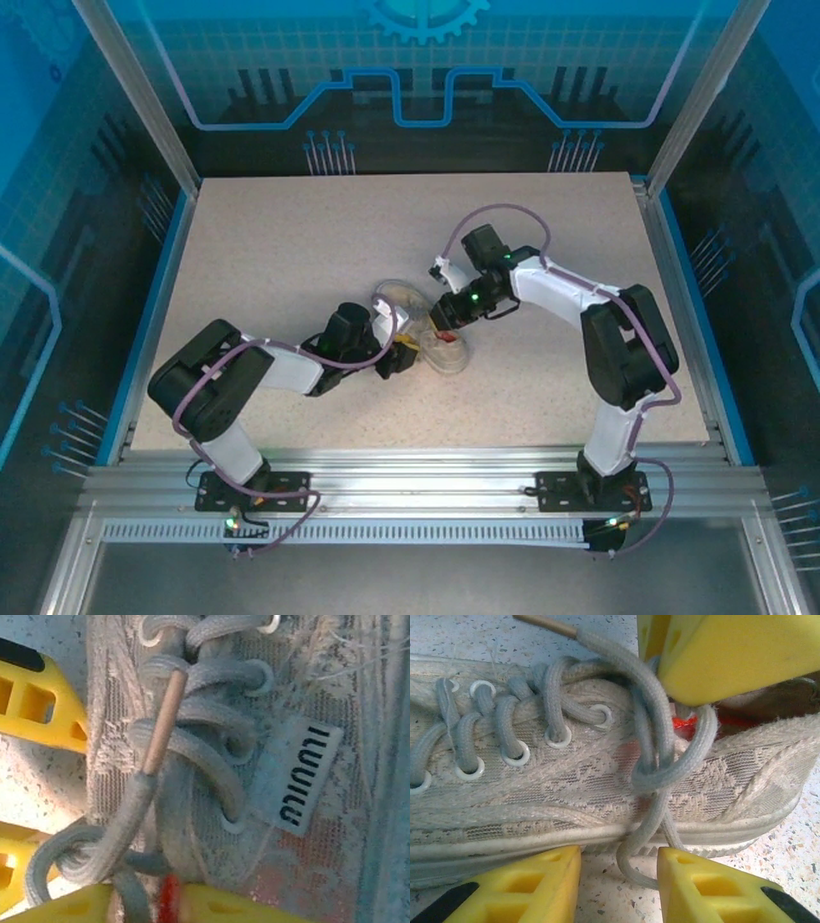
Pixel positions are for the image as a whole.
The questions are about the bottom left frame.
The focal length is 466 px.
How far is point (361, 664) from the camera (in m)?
0.098
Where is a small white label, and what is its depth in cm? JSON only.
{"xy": [299, 777], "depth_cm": 9.9}
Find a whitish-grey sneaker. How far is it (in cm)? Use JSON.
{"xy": [329, 624], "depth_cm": 10.0}
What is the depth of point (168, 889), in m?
0.093
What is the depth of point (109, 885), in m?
0.087
